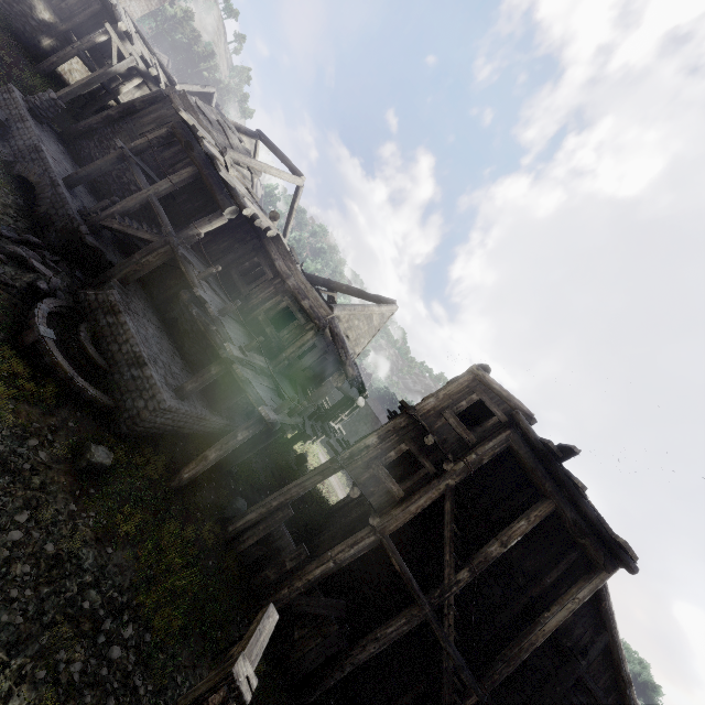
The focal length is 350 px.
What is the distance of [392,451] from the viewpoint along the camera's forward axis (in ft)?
36.3

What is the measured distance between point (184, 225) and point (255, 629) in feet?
48.9

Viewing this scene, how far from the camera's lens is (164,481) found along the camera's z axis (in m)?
9.98

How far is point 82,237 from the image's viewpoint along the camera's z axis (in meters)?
12.0

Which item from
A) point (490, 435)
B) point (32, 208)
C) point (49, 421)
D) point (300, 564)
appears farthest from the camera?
point (32, 208)

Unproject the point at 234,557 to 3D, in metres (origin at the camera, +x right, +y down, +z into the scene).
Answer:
(-3.44, 5.96, 10.23)

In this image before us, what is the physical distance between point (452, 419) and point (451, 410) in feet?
0.92

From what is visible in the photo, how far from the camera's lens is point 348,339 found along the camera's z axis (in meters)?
17.1

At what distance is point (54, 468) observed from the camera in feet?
25.1

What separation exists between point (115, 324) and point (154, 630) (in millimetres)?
7915

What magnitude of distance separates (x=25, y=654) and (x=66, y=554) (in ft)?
5.27

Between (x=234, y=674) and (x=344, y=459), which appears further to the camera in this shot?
(x=344, y=459)

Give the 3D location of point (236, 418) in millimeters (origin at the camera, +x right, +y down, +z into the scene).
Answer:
(-4863, 2743, 14750)

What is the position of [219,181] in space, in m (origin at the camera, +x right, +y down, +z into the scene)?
(-4.78, -6.17, 12.70)

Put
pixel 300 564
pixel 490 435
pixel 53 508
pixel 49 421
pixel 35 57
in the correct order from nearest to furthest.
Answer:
pixel 53 508 → pixel 49 421 → pixel 300 564 → pixel 490 435 → pixel 35 57

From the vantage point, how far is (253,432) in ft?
33.7

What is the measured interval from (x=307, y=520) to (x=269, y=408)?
7.65 m

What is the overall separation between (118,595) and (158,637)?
122 centimetres

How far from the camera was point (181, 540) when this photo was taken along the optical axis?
9305 millimetres

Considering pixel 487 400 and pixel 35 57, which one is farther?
pixel 35 57

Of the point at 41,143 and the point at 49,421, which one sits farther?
the point at 41,143

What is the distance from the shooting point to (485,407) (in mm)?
11609

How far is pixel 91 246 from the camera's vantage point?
40.2 feet
